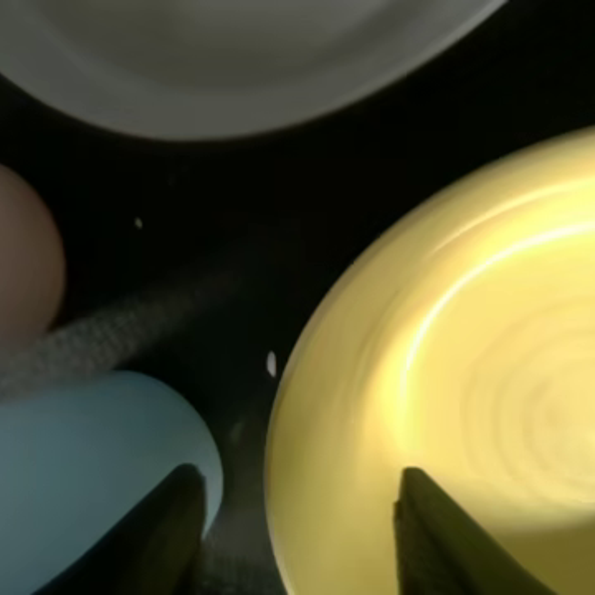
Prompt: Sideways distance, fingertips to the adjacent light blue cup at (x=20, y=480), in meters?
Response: Estimate: 0.049 m to the left.

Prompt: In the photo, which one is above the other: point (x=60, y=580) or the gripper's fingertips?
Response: The gripper's fingertips appear above point (x=60, y=580) in the photo.

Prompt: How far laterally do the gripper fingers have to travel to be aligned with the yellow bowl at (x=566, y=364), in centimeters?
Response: Best guess: 5.8 cm to the right.

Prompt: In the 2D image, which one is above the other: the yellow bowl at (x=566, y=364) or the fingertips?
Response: The yellow bowl at (x=566, y=364) appears above the fingertips in the 2D image.

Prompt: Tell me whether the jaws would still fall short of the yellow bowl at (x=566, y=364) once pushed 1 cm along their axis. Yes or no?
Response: yes

